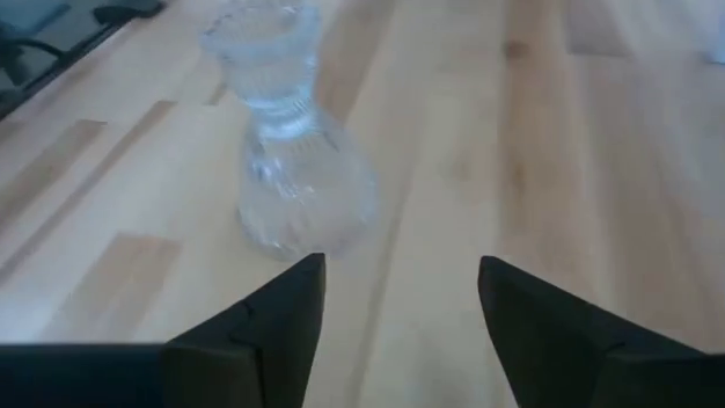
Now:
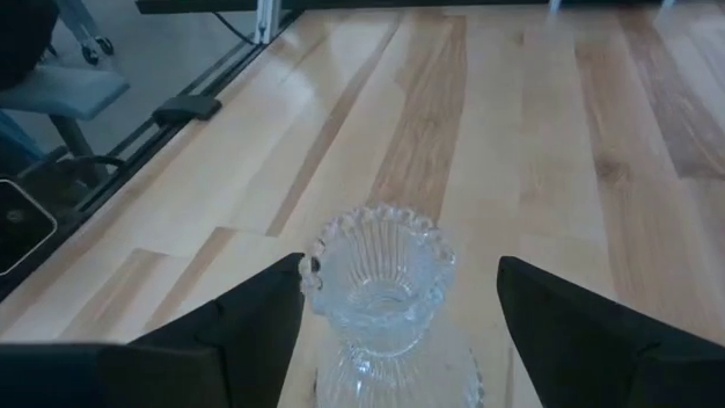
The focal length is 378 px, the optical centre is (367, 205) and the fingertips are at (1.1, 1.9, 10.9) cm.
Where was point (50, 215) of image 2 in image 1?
out of view
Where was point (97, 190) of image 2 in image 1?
[40, 74]
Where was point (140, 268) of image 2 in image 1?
[82, 135]
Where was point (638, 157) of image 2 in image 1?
[541, 40]
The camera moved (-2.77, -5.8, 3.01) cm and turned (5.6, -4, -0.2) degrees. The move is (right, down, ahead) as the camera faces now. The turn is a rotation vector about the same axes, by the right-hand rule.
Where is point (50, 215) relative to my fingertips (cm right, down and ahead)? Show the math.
Same point in image 1: out of view, so can't triangulate
Depth by eye ≈ 23.2 cm
Right of the camera ≈ -19.7 cm
Down from the camera ≈ 0.6 cm
Offset = (right, down, depth) - fingertips = (-19.7, 0.6, 23.2) - (1.1, 1.9, 10.9) = (-20.8, -1.3, 12.3) cm
Between the fingers? no
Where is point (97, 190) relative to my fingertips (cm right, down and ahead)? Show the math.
Same point in image 1: (40, 74)
Lens distortion: small
Corrected for the turn = (40, 74) rotated by (-5.6, 4, 0.2) degrees = (92, 119)
Parallax in y = 119 - 190 = -71 px
Pixels from centre = 119 - 205 = -86 px
Depth = (focal length * move down - pixels from centre * move ahead) / parallax = (378 * (-5.8) - (-86) * 3.01) / (-71) = (-2192.4 - (-258.86)) / (-71) = -1933.54 / (-71) = 27.2 cm
Right of the camera ≈ -19.6 cm
Down from the camera ≈ -1.1 cm
Offset = (right, down, depth) - fingertips = (-19.6, -1.1, 27.2) - (1.1, 1.9, 10.9) = (-20.7, -3.0, 16.3) cm
Between the fingers? no
